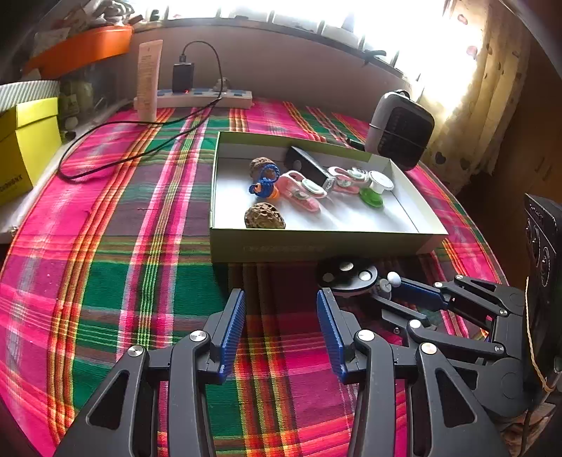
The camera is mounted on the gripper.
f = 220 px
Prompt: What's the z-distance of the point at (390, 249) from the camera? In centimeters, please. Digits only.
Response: 18.1

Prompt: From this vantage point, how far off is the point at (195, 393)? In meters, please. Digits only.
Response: 0.048

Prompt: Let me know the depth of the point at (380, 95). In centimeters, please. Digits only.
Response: 54.1

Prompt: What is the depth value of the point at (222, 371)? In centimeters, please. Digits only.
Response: 6.5

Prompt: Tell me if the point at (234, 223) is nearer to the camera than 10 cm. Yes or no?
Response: No

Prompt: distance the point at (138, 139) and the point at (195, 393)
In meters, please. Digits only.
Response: 0.321

